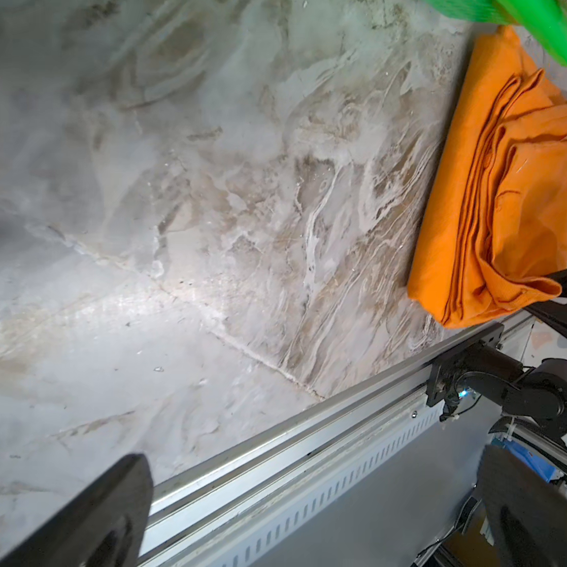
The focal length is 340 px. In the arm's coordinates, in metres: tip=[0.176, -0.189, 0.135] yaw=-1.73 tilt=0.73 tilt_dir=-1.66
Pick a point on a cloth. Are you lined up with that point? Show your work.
Cloth: at (492, 242)
Spot straight below the gripper: (161, 295)
Gap right in the picture: about 0.297 m
Gap up in the picture: about -0.031 m (measured in the arm's xy plane; from this camera angle, the point appears above the landing spot)
Picture right, in the arm's axes = (cos(yaw), sin(yaw)) = (cos(-1.73), sin(-1.73)) = (-0.159, -0.987)
Picture up, in the arm's axes = (-sin(yaw), cos(yaw)) = (0.987, -0.159)
Move = gap right * picture right + gap up * picture up = 0.297 * (-0.159, -0.987) + (-0.031) * (0.987, -0.159) = (-0.078, -0.288) m
Target = tip + move = (0.176, -0.189) + (-0.078, -0.288) = (0.098, -0.477) m
Distance to move = sqrt((-0.078)^2 + (-0.288)^2) = 0.298 m
Lined up (within 0.02 m)? 0.298 >= 0.02, so no
